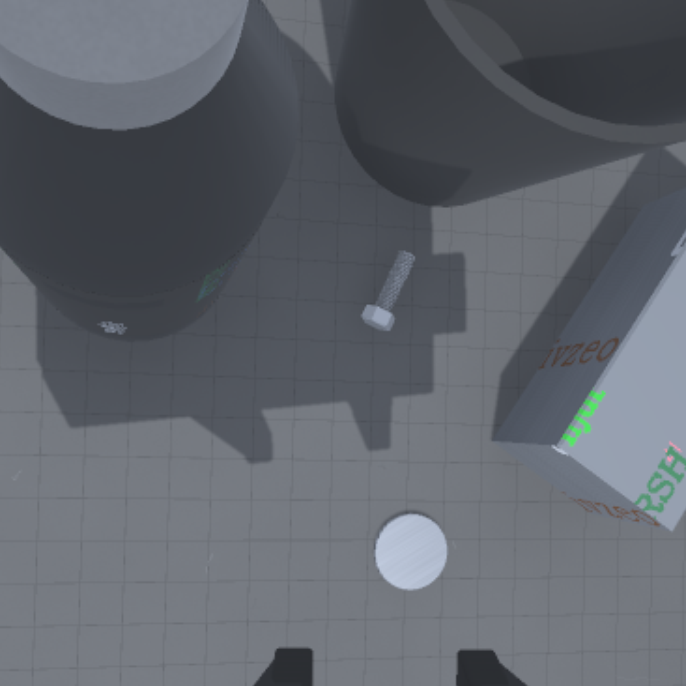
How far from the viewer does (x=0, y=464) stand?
0.208 meters

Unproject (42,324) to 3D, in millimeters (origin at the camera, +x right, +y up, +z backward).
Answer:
(-78, 5, -213)

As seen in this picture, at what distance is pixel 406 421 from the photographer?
233mm

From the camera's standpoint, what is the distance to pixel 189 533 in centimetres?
21.7

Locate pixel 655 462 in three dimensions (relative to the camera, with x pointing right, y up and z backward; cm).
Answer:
(7.7, -3.0, -20.5)

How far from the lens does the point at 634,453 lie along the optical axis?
8.01 inches

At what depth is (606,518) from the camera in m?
0.244

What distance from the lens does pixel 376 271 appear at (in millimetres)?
235

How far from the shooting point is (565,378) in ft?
0.726

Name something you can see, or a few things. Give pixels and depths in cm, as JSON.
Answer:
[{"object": "bolt", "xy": [389, 294], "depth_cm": 22.9}, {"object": "coin", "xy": [410, 552], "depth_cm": 22.8}, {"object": "bottle", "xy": [109, 53], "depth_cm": 8.0}, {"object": "cup", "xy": [572, 23], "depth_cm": 22.5}, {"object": "box", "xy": [668, 350], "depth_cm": 20.8}]

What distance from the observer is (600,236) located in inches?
9.90
